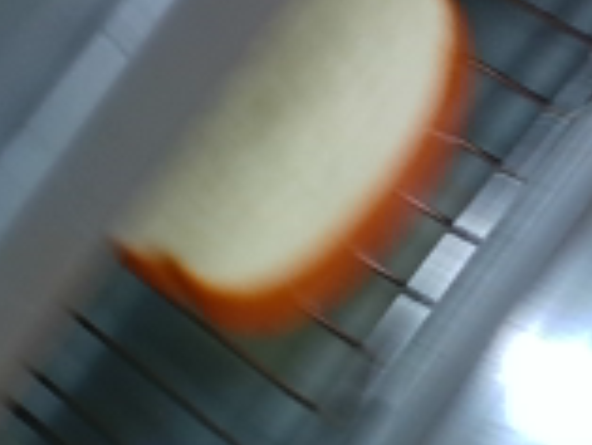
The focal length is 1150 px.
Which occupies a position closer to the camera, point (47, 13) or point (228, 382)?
point (47, 13)

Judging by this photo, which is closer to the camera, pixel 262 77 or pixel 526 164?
pixel 262 77

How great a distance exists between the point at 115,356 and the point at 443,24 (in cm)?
14.9

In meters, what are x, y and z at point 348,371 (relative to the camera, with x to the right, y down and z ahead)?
(0.015, 0.042, 0.326)

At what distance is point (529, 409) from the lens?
0.321 metres

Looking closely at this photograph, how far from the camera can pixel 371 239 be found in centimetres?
26.5

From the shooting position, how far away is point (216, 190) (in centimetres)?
26.6

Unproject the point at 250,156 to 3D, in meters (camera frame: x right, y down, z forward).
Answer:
(-0.010, -0.015, 0.266)

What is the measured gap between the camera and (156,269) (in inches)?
10.51

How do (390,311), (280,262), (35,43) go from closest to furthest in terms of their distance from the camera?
1. (35,43)
2. (280,262)
3. (390,311)

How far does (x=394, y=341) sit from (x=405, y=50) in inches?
3.54

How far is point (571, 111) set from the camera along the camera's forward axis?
1.093 feet

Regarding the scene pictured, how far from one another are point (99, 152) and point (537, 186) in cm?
17.2

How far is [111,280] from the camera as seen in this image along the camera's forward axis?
1.186ft

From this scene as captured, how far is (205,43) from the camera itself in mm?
187

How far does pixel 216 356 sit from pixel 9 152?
0.583 ft

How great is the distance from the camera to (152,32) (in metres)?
0.180

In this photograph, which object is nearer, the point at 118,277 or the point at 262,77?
the point at 262,77

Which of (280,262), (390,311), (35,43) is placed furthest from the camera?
(390,311)

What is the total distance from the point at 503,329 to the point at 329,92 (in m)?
0.095

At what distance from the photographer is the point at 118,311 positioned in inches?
14.06

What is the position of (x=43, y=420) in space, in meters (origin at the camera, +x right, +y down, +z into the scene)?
(-0.078, 0.061, 0.351)
